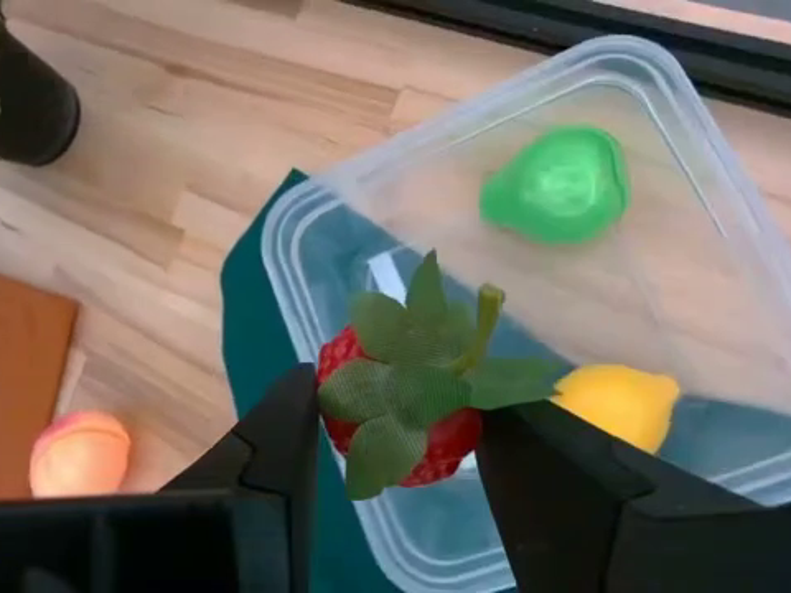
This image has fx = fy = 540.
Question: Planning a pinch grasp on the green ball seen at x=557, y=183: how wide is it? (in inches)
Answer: 2.4 in

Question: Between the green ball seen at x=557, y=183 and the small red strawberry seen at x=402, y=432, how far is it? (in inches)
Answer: 6.5 in

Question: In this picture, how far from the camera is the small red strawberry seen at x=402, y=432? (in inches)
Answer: 3.4 in

